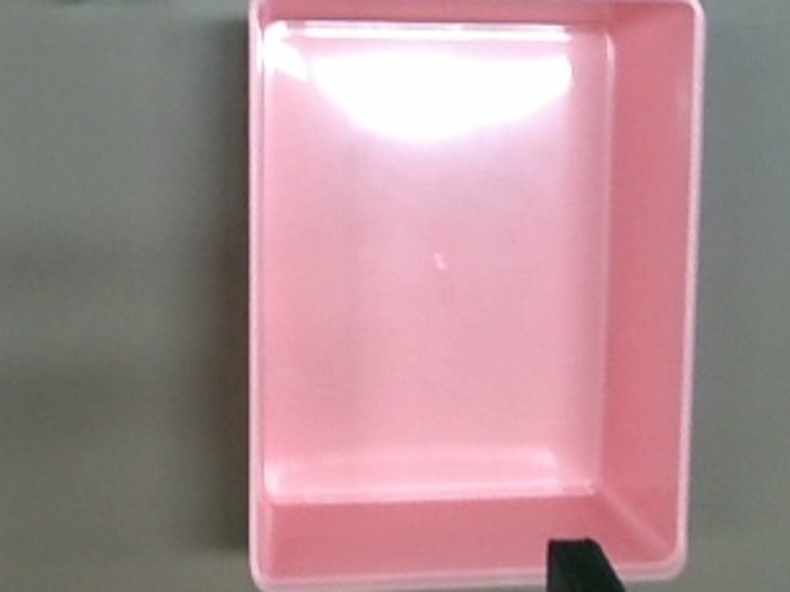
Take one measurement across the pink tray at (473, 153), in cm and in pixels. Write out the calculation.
Physical size ≈ 25.5 cm
Opposite edges: (252, 287), (692, 287)
Size in the image = 692 - 252 = 440 px
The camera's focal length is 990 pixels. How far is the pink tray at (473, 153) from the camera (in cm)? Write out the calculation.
Distance from the camera = focal length * physical size / size in the image = 990 * 25.5 / 440 = 57.4 cm
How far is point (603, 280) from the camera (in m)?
0.627
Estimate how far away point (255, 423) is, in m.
0.523
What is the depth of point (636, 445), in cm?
59.6
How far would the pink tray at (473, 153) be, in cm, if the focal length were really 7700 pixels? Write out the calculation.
Distance from the camera = focal length * physical size / size in the image = 7700 * 25.5 / 440 = 446.2 cm
